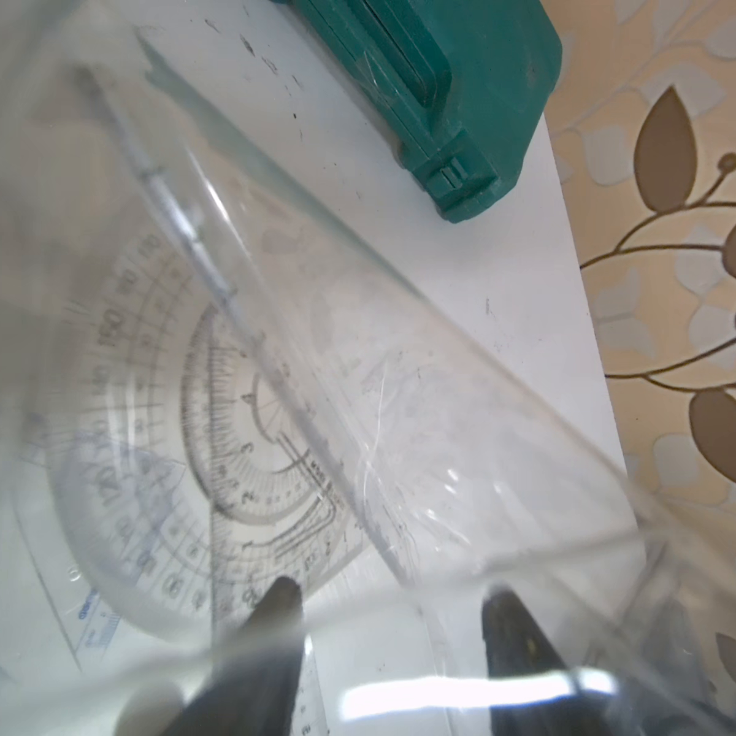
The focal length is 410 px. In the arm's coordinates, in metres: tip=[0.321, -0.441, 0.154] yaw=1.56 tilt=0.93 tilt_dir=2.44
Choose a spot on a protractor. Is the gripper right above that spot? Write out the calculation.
Protractor: pixel (213, 433)
Where the gripper would land: (213, 527)
Gap right in the image ≈ -0.003 m
Gap up in the image ≈ 0.041 m
Image right, in the arm's axes = (cos(yaw), sin(yaw)) = (cos(1.56), sin(1.56)) = (0.011, 1.000)
Image up, in the arm's axes = (-sin(yaw), cos(yaw)) = (-1.000, 0.011)
Move = gap right · image right + gap up · image up = -0.003 · (0.011, 1.000) + 0.041 · (-1.000, 0.011) = (-0.041, -0.003) m
New position = tip + move = (0.321, -0.441) + (-0.041, -0.003) = (0.280, -0.444) m
Distance to move = √((-0.041)² + (-0.003)²) = 0.041 m
Lined up (within 0.02 m)? 0.041 ≥ 0.02, so no
